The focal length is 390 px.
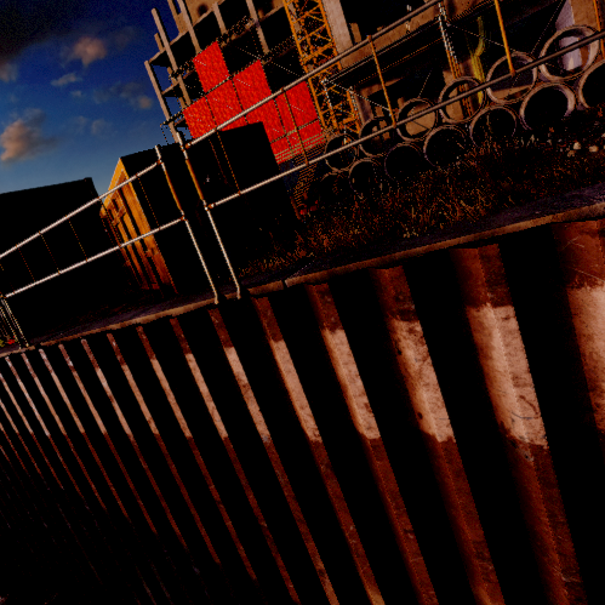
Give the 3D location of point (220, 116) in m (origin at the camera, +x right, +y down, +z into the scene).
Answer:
(-9.58, -21.34, 43.57)

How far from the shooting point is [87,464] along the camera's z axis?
17.3 feet

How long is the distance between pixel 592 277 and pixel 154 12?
57.6 m

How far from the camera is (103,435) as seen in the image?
4.95 meters

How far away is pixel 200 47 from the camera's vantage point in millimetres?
43658

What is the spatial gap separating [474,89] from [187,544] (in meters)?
5.45

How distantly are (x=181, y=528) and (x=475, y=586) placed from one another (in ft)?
10.8

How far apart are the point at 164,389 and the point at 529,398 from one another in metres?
3.07

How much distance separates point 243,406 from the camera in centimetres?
361

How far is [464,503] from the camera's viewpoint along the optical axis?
2.79 m

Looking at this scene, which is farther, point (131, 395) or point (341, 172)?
point (341, 172)

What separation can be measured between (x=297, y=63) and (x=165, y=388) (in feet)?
161

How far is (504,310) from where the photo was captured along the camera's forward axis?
2210mm

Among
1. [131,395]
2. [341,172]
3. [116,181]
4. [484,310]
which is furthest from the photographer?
[341,172]

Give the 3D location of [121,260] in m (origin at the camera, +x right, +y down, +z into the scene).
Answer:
(-3.51, -0.82, 7.25)

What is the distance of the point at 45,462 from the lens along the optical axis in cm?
606

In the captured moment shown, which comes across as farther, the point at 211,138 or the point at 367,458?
the point at 211,138

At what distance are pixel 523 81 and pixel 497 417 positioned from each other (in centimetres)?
2402

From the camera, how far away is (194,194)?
14.7ft

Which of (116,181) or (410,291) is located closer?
(410,291)

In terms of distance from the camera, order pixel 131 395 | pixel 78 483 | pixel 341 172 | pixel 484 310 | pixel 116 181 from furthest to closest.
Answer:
1. pixel 341 172
2. pixel 78 483
3. pixel 116 181
4. pixel 131 395
5. pixel 484 310

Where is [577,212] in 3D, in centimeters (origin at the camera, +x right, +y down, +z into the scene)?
(144, -47, 216)

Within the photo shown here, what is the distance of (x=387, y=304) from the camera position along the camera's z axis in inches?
101
